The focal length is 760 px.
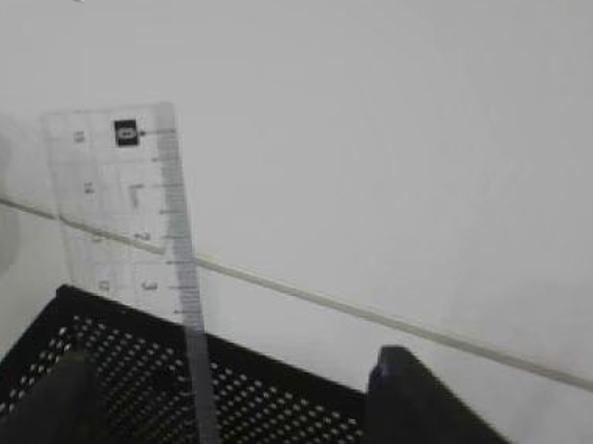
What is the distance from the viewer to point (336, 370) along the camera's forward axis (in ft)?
0.887

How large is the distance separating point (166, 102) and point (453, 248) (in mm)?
163

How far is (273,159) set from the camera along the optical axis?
352 mm

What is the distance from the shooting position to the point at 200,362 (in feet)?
0.484

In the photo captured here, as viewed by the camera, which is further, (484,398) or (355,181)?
(355,181)

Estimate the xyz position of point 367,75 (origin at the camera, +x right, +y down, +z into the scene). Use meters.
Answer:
(0.036, -0.076, 0.399)

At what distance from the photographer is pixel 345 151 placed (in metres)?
0.355

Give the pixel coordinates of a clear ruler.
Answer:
(131, 217)

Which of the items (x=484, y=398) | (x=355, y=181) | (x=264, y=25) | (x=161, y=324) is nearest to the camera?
(x=161, y=324)

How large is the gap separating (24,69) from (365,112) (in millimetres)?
185

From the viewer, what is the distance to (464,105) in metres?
0.380

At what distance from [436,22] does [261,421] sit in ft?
1.091

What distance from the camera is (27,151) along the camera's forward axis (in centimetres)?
35.5

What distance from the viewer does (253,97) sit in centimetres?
38.6

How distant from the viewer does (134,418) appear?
167 mm

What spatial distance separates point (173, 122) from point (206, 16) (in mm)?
102

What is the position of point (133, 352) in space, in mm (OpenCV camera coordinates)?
(-33, 26, 153)

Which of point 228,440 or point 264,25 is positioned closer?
point 228,440
